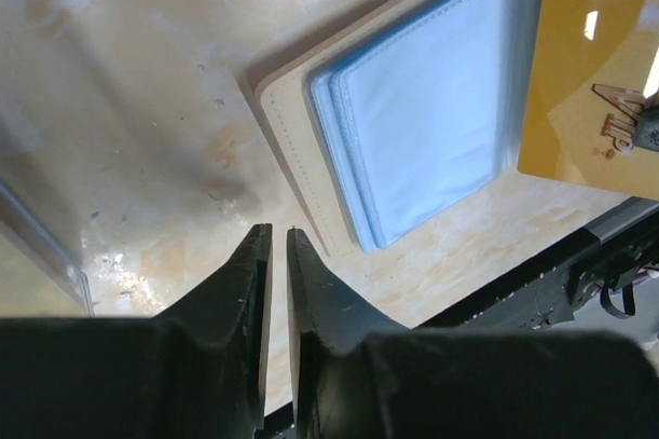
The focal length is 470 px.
At what distance from the camera does the yellow-orange credit card at (632, 28) appear? roughly 125 mm
left shift needed to align gripper with the yellow-orange credit card at (632, 28)? (Y/N) N
